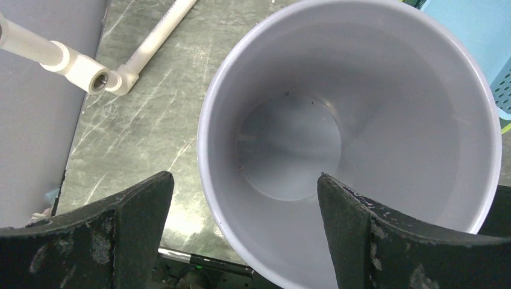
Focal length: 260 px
<question>From the wrist camera view, how far is the bucket at <348, 96> from the fingertips?</question>
<answer>30.2 centimetres</answer>
